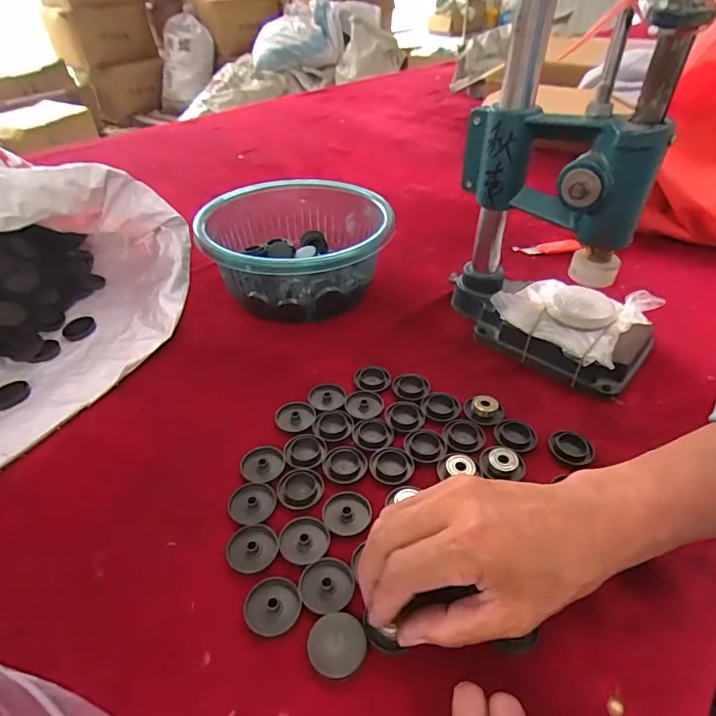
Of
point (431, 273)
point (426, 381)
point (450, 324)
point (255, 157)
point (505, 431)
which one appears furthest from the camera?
point (255, 157)

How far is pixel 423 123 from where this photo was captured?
112.2 cm

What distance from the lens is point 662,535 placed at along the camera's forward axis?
247 mm

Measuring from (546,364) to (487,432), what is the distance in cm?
10.7

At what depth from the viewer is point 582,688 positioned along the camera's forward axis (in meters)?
0.25

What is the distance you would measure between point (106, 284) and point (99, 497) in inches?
12.24

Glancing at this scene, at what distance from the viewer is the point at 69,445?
0.38 metres

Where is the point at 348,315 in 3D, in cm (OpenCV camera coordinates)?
(-1.1, -4.7, 51.6)

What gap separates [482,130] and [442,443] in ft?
0.92

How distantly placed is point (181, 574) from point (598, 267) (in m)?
0.40

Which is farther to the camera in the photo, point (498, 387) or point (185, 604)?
point (498, 387)

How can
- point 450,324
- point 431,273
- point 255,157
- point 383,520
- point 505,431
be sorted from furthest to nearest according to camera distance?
point 255,157, point 431,273, point 450,324, point 505,431, point 383,520

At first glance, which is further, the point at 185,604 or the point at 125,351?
the point at 125,351

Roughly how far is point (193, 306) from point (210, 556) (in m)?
0.30

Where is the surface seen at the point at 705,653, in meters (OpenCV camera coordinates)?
(0.196, 0.166, 0.263)

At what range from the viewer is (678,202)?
591 millimetres

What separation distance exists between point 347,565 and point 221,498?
0.11 m

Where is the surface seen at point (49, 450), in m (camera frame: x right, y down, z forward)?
(-0.244, 0.074, 0.371)

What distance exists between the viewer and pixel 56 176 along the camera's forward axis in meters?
0.41

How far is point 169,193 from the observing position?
82.6 centimetres

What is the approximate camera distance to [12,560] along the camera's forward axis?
0.31 metres

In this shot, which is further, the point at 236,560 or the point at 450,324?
the point at 450,324

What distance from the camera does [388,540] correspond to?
251mm
